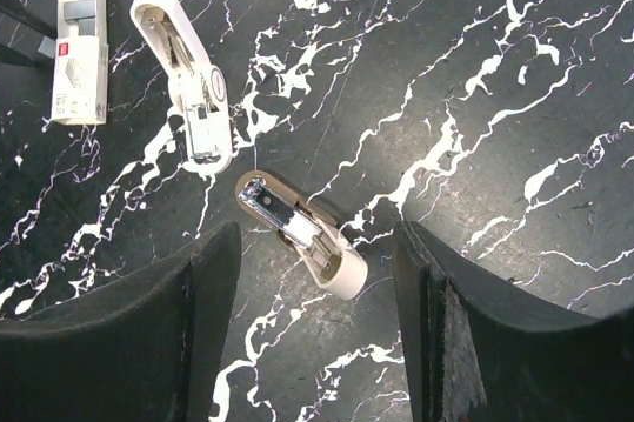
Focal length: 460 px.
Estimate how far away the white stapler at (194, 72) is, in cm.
27.1
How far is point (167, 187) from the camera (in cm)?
30.2
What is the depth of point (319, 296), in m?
0.286
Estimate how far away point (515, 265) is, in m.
0.271
